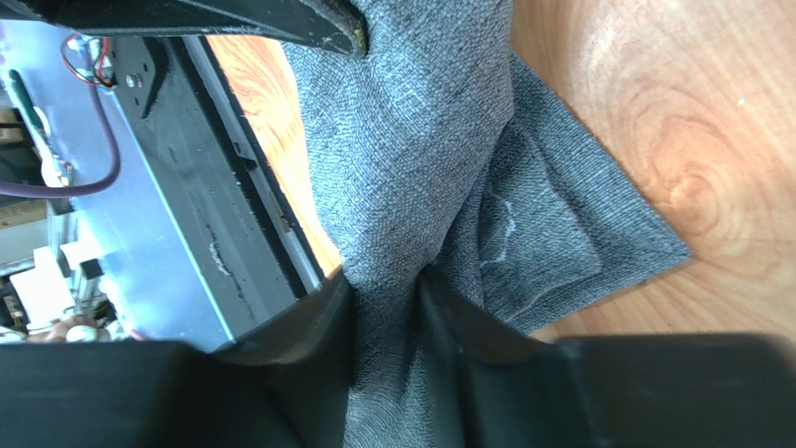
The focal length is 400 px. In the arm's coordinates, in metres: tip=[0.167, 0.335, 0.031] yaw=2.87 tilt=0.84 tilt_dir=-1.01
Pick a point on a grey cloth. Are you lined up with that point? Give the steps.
Grey cloth: at (468, 182)
Going straight down, the gripper lands at: (423, 251)
Offset right in the picture ≈ 0.031 m
Offset up in the picture ≈ 0.039 m
Picture right, in the arm's axes = (cos(yaw), sin(yaw)) = (cos(2.87), sin(2.87)) = (-0.963, 0.268)
Picture up, in the arm's axes = (-sin(yaw), cos(yaw)) = (-0.268, -0.963)
Move = offset right × picture right + offset up × picture up = 0.031 × (-0.963, 0.268) + 0.039 × (-0.268, -0.963) = (-0.040, -0.029) m
Target = tip + move = (0.167, 0.335) + (-0.040, -0.029) = (0.127, 0.306) m
Length of the move = √((-0.040)² + (-0.029)²) = 0.049 m
Lined up (within 0.02 m)? 0.049 ≥ 0.02, so no
